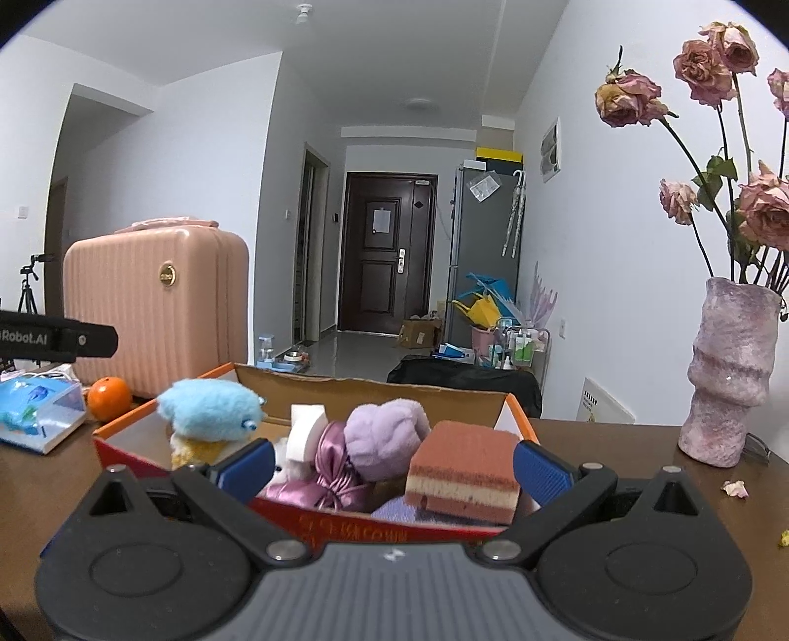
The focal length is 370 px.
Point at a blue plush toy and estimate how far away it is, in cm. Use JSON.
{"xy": [212, 414], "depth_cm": 24.0}
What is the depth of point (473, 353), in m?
2.75
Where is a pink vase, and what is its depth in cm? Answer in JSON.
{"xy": [705, 439], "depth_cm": 34.4}
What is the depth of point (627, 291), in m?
1.02
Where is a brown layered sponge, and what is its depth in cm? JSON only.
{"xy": [461, 468], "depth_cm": 20.9}
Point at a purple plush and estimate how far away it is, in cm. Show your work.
Location: (384, 435)
Endpoints: (346, 447), (428, 433)
Span in pixels = √((428 − 346)² + (447 − 433)²) = 83 px
Actual span ≈ 6.0 cm
Distance = focal length × actual span / span in pixels = 370 × 6.0 / 83 = 26.7 cm
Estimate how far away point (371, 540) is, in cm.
17.6
